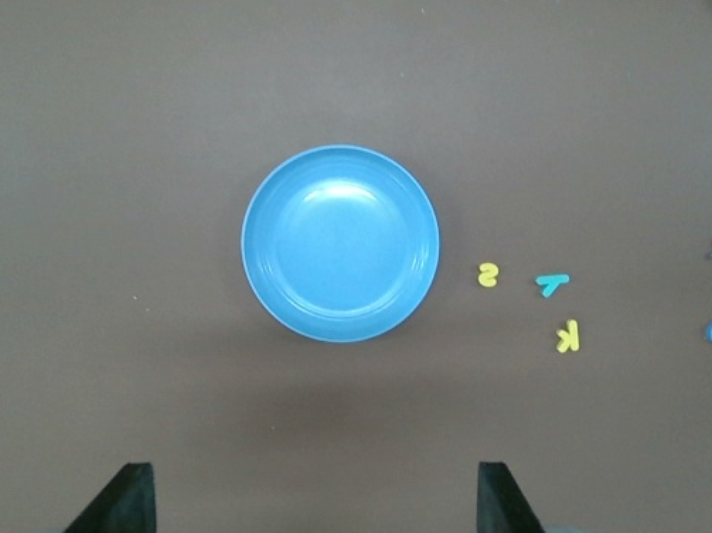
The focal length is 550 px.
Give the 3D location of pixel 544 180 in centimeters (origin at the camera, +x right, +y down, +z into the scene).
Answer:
(19.5, -9.0, 56.9)

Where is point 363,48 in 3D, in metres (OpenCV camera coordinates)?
(0.007, -0.220, 0.552)

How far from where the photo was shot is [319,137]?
561 mm

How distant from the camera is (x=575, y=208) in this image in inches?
22.57

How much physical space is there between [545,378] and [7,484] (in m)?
0.601

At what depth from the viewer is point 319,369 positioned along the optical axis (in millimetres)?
588

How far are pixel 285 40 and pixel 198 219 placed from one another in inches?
7.96

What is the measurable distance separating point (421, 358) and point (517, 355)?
10.4 cm

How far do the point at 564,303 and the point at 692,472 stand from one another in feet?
0.812

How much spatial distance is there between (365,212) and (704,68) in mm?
377

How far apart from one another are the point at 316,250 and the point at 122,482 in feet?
1.432

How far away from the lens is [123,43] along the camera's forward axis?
21.53 inches

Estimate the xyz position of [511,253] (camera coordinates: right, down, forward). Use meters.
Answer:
(0.164, -0.013, 0.577)

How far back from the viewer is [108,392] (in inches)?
23.10

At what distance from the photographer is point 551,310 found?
1.919 ft

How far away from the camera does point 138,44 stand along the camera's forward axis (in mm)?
547

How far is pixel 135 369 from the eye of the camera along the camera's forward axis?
1.918 ft

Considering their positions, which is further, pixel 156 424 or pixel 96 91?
pixel 156 424

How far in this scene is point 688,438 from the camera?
0.604 metres

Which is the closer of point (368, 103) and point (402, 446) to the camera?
point (368, 103)
